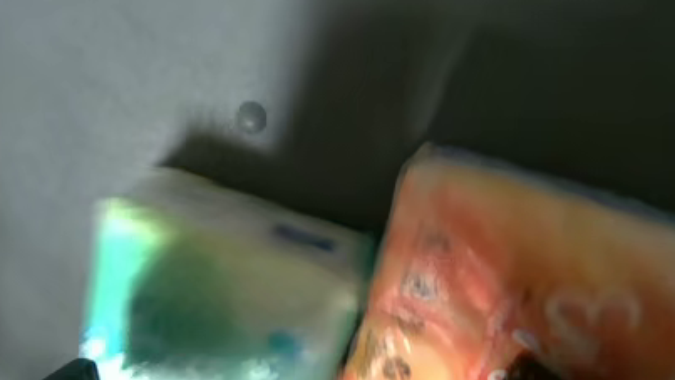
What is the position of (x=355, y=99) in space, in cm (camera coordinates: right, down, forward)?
(0.3, -1.7, 10.5)

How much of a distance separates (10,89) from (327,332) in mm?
90

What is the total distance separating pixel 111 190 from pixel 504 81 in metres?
0.086

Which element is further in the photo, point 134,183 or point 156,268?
point 134,183

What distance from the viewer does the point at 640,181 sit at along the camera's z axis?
99 mm

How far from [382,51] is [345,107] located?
0.49 inches

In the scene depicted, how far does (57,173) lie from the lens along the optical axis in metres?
0.121

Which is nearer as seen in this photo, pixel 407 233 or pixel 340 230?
pixel 407 233

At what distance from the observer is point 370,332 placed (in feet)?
0.303

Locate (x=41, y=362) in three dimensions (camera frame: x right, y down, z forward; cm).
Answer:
(-7.9, 4.6, 13.8)

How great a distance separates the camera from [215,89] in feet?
0.358

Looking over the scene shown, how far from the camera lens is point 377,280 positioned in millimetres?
91

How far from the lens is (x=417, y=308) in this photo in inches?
3.53

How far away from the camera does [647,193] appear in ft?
0.326

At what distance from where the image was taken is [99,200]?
0.121 meters

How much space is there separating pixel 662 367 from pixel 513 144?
42 mm

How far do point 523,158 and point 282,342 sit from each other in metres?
0.054

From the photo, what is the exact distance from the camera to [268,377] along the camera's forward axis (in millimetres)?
93

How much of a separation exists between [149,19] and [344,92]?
4.2cm

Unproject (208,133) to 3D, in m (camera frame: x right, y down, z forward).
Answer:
(-0.027, -0.012, 0.112)
